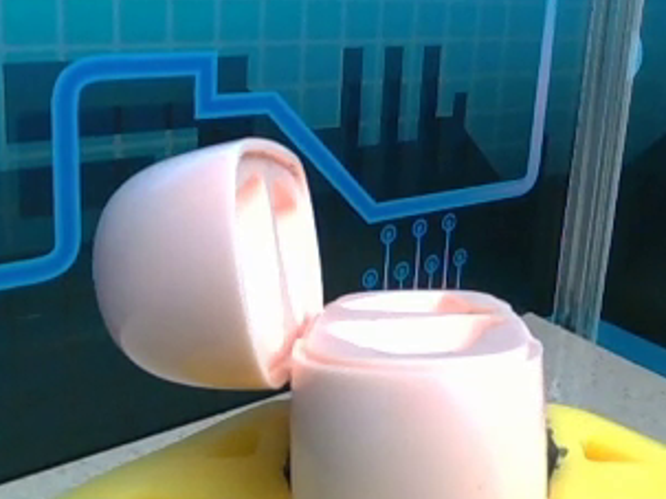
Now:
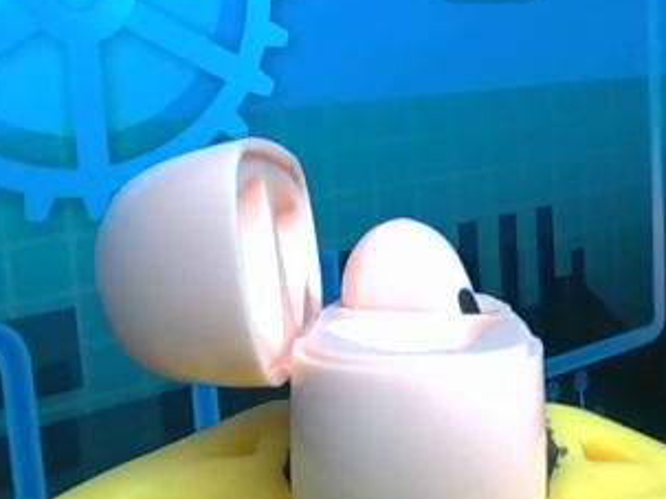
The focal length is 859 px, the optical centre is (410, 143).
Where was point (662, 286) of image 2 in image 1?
[539, 143]
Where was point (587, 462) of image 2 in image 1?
on the gripper
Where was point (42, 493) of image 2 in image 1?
out of view
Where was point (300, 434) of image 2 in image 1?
on the gripper
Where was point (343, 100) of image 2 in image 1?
out of view
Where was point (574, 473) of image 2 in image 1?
on the gripper
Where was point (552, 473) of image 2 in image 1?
on the gripper
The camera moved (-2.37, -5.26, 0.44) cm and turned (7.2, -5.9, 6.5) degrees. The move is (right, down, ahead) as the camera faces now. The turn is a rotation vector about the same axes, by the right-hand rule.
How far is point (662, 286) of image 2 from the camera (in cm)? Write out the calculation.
In image 1: (539, 143)
Lens distortion: small
Corrected for the turn = (539, 143) rotated by (-7.2, 5.9, -6.5) degrees = (638, 232)
Shift in y = 232 - 286 = -54 px
Pixels from centre = 232 - 143 = 89 px
Depth = (focal length · move down - pixels from centre · move ahead) / shift = (859 · (-5.26) - 89 · 0.44) / (-54) = (-4518.34 - 39.16) / (-54) = -4557.5 / (-54) = 84.4 cm
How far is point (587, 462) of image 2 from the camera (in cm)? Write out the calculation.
In image 1: it moves with the camera, so can't triangulate
Depth by eye ≈ 7.8 cm
